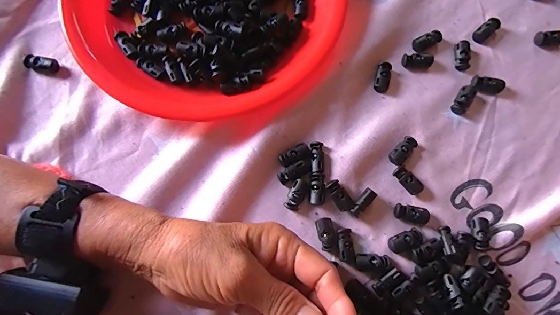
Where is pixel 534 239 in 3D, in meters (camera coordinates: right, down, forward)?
(0.219, 0.071, 0.261)

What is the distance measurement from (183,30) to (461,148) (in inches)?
11.15

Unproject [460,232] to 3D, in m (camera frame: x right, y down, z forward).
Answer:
(0.154, 0.064, 0.258)

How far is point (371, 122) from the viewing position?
28.2 cm

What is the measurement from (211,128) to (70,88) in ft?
0.455

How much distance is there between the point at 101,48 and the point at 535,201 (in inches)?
16.53

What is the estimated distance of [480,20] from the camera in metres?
0.309

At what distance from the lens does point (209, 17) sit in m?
0.277

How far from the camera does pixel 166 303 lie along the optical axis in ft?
0.800

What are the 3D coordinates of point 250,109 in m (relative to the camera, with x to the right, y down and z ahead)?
(-0.025, -0.041, 0.259)

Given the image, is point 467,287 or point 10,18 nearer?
point 467,287

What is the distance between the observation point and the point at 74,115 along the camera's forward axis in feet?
0.899

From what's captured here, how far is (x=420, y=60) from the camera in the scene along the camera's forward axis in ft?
0.957

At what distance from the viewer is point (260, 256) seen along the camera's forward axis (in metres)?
0.202

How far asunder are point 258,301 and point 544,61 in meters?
0.346

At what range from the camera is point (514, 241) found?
0.844ft

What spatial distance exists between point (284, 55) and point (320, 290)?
0.207 meters

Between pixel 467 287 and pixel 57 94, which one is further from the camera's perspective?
pixel 57 94

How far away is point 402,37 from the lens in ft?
0.979

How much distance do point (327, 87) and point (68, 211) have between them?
22.3 centimetres
